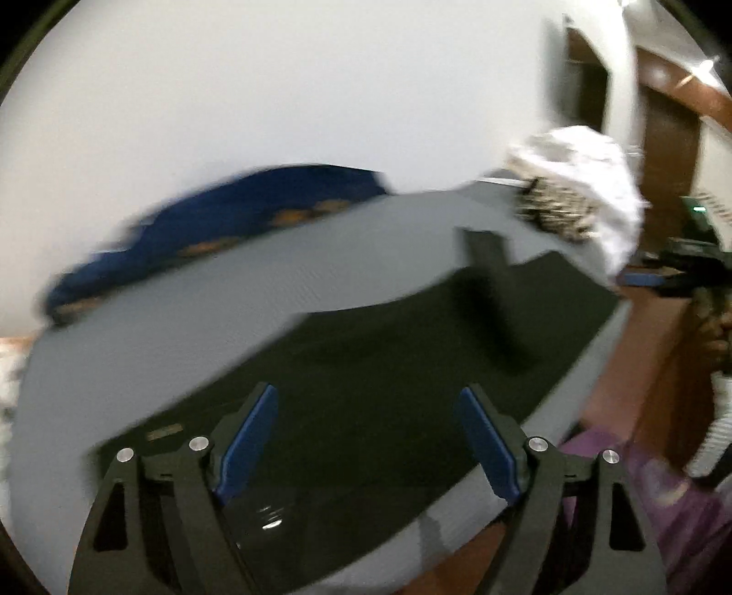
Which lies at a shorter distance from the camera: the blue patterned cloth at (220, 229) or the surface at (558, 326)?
That would be the surface at (558, 326).
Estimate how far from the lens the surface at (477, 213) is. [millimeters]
Depth: 621 mm.
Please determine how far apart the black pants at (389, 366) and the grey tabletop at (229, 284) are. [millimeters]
Around 281 mm.
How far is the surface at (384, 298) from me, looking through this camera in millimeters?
Estimated at 374 mm.
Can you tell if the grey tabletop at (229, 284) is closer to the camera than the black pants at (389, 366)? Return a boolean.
False
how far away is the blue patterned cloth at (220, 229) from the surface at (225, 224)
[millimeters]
Estimated: 13 mm.
